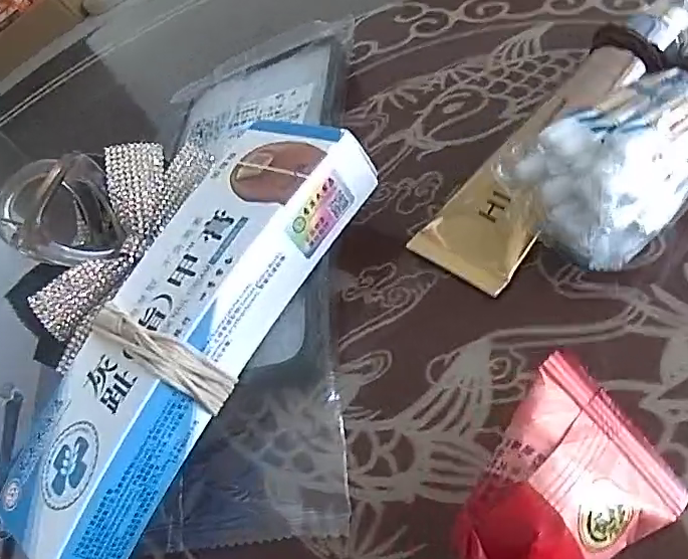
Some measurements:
is pixel (50, 234) further away than 10 cm from cam
Return a boolean. -> true
is pixel (351, 151) further away than 40 cm from cam
Return a boolean. -> false
Depth check: which is nearer the camera, pixel (278, 136) or pixel (593, 461)? -> pixel (593, 461)
